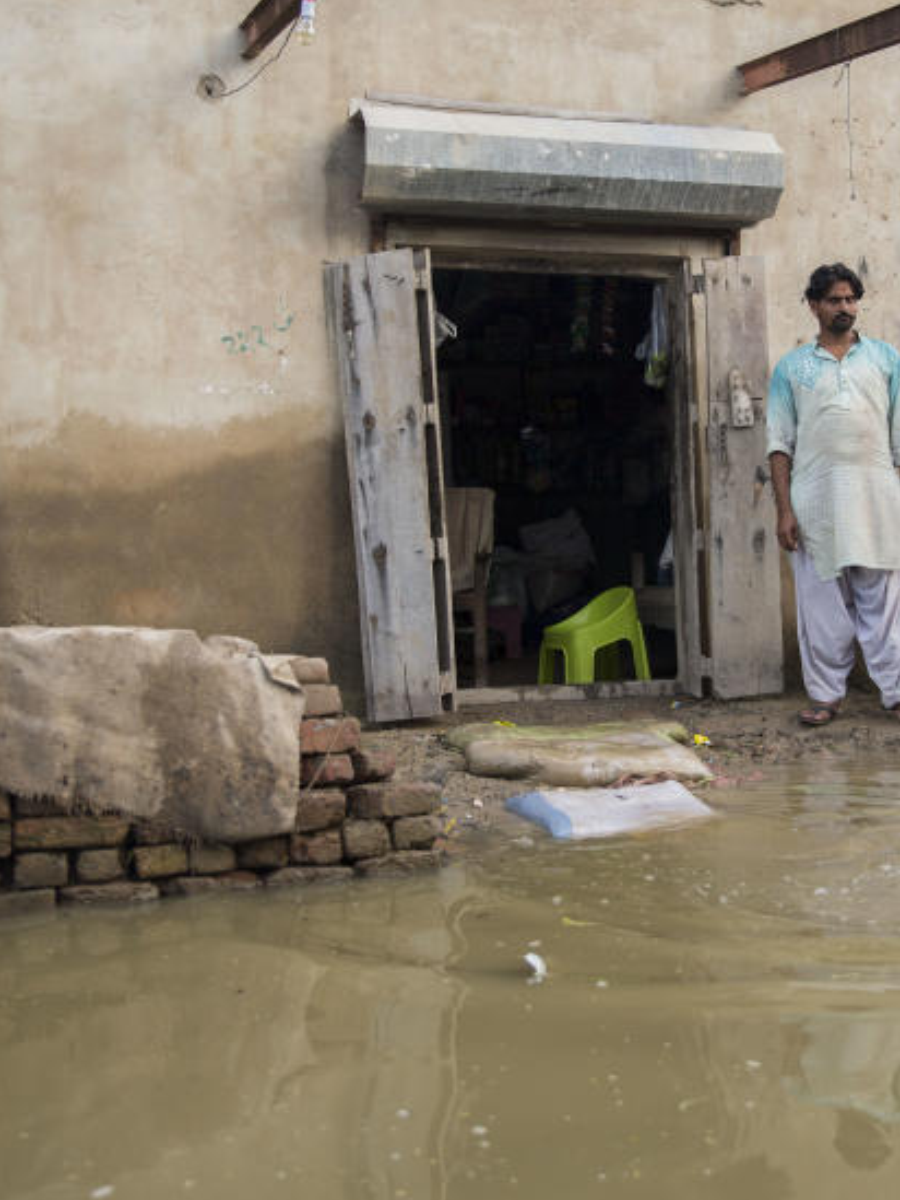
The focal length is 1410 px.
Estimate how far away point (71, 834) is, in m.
3.660
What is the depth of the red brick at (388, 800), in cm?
396.7
